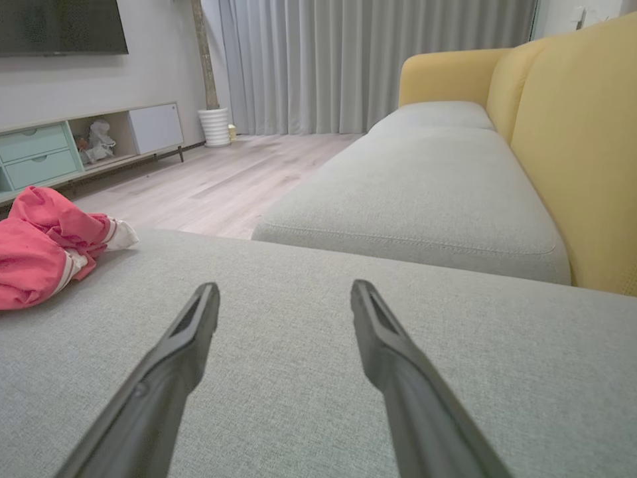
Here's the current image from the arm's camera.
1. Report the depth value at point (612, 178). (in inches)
20.0 inches
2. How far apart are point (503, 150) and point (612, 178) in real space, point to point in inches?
24.2 inches
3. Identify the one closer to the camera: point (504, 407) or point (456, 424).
point (456, 424)
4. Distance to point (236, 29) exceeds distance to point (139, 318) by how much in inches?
135.0 inches
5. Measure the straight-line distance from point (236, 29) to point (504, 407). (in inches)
174.0 inches
